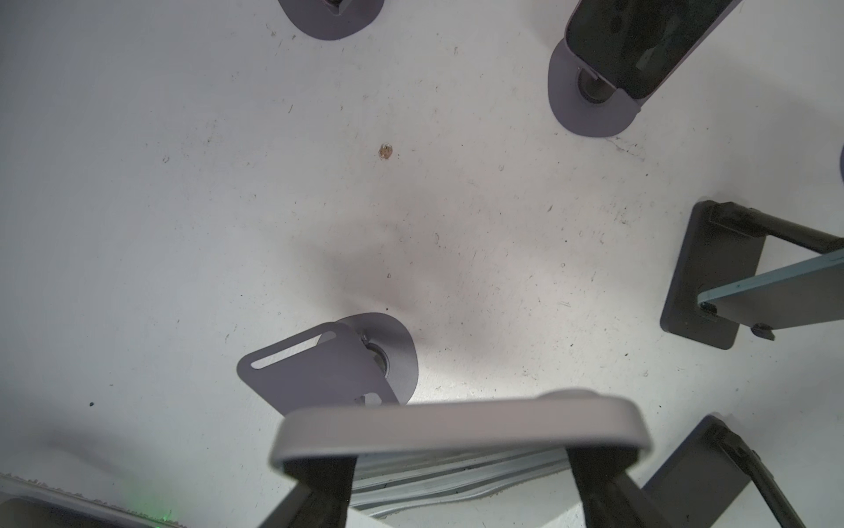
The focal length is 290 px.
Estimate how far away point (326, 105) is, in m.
0.240
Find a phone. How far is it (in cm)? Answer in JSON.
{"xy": [631, 39], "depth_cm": 19.0}
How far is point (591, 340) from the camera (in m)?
0.268
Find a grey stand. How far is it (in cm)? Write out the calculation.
Pixel: (593, 119)
Edges: (548, 70), (621, 131)
Size in the image = √((621 − 548)² + (131 − 70)²) = 95 px
True size ≈ 8.2 cm
Depth = focal length × true size ÷ size in the image = 290 × 8.2 ÷ 95 = 25.0 cm
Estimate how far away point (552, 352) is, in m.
0.264
